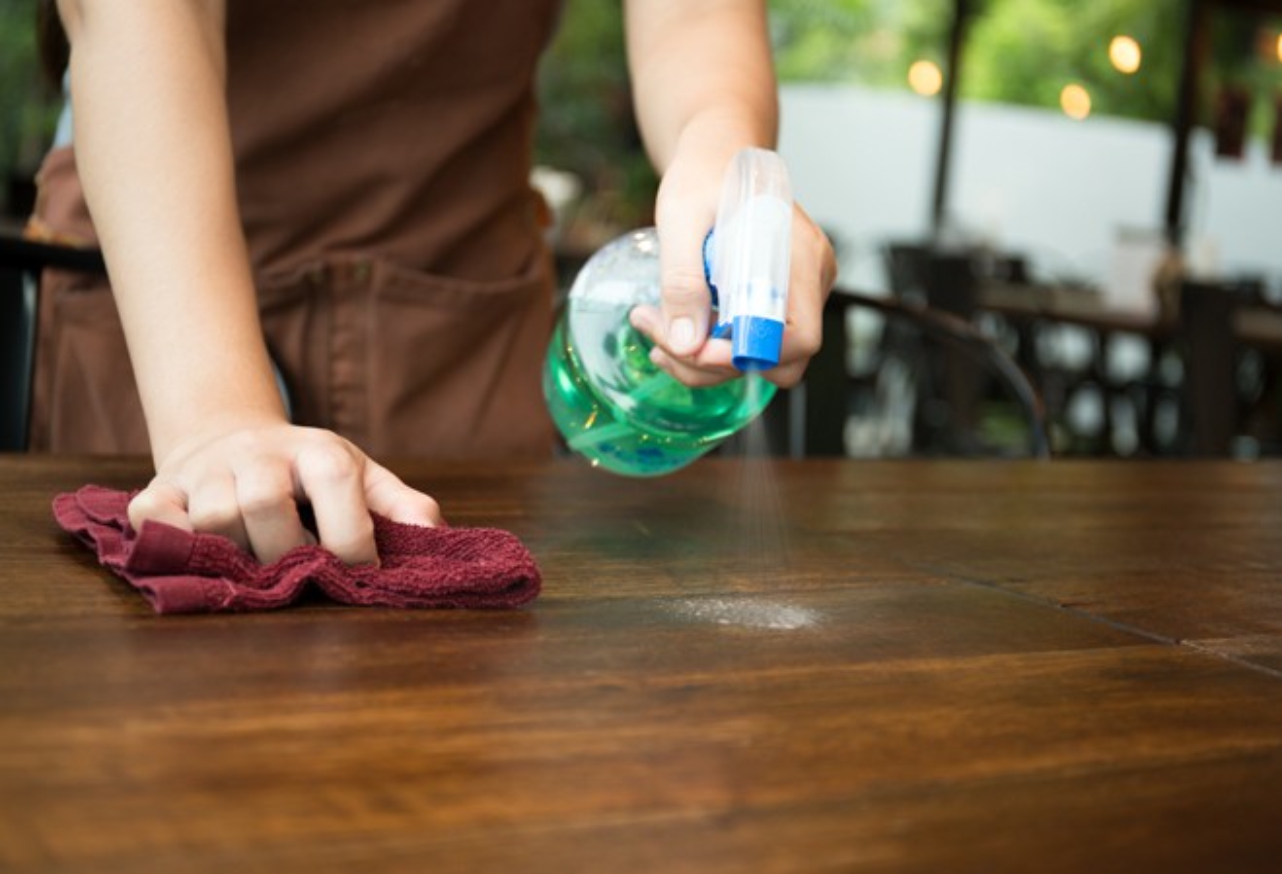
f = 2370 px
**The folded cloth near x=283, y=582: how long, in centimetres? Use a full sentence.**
The overall length of the folded cloth near x=283, y=582 works out to 18.1 cm.

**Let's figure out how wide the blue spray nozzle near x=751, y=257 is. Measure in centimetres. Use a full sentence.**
The span of the blue spray nozzle near x=751, y=257 from edge to edge is 3.3 cm.

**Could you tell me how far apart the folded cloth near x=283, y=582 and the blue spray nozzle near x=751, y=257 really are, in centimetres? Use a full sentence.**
Going straight from the folded cloth near x=283, y=582 to the blue spray nozzle near x=751, y=257 covers 22.2 cm.

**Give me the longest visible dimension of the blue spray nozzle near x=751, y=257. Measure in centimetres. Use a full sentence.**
Taking its longest dimension, the blue spray nozzle near x=751, y=257 measures about 8.7 cm.

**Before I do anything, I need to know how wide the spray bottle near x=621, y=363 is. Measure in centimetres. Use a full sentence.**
In reality, the spray bottle near x=621, y=363 is 10.7 cm wide.

